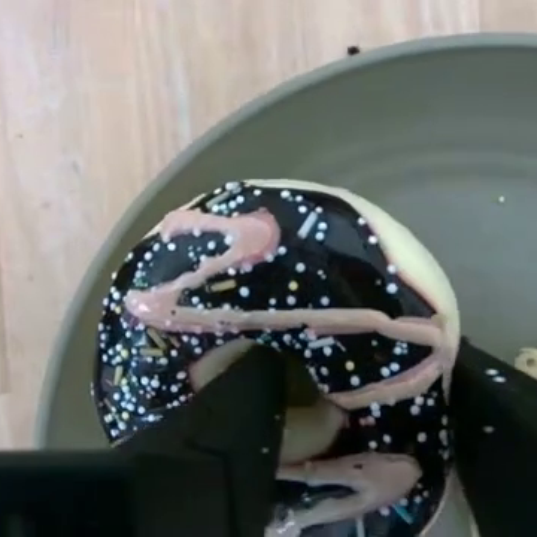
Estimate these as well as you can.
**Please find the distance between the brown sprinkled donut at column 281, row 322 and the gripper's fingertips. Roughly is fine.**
3 cm

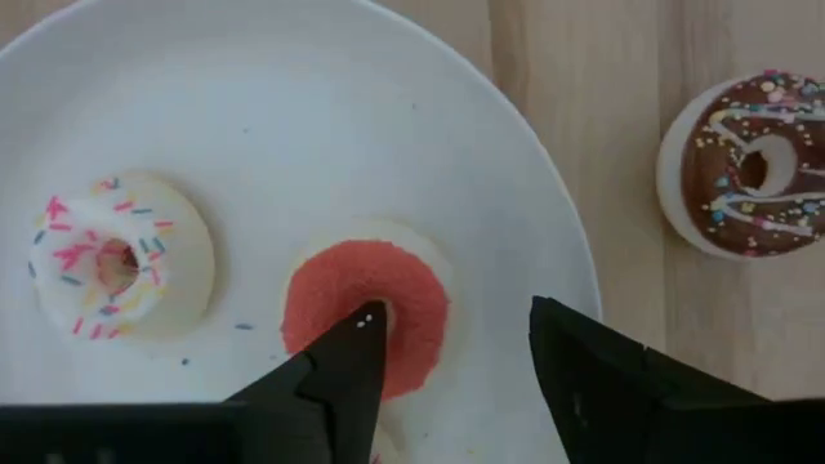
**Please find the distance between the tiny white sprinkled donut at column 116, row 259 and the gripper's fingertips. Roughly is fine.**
10 cm

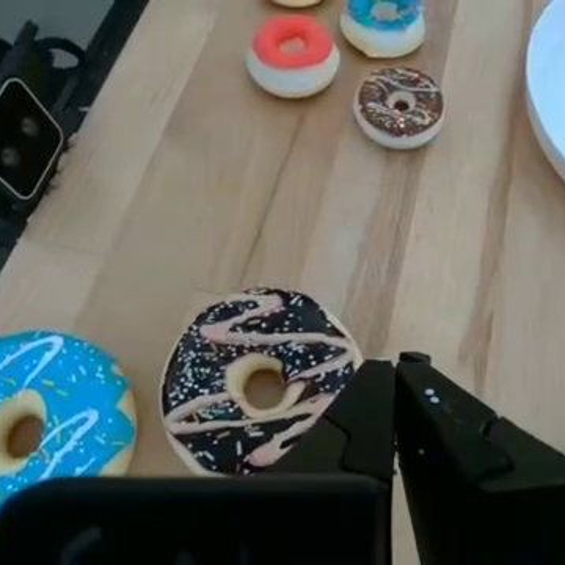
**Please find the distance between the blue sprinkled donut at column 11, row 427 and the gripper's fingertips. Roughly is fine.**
17 cm

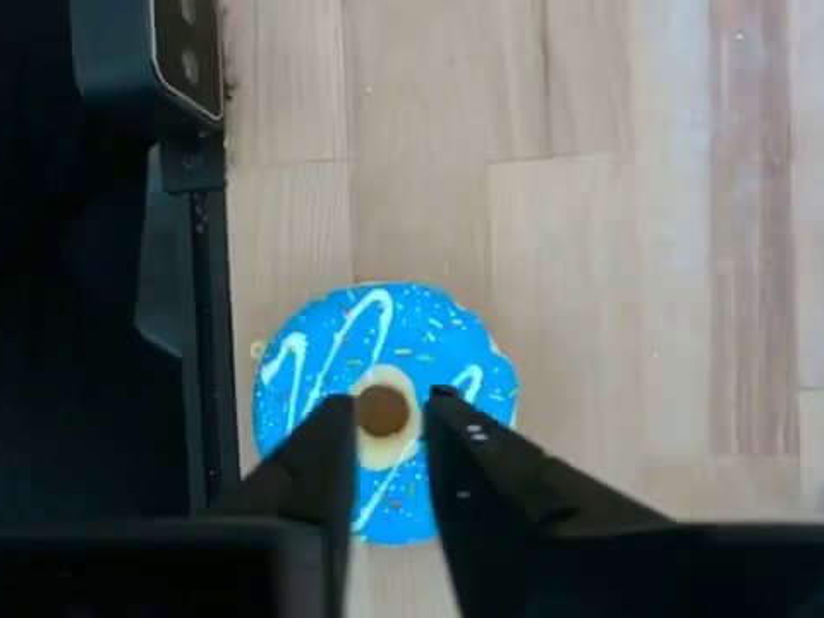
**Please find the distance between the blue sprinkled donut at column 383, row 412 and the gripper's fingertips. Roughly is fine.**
6 cm

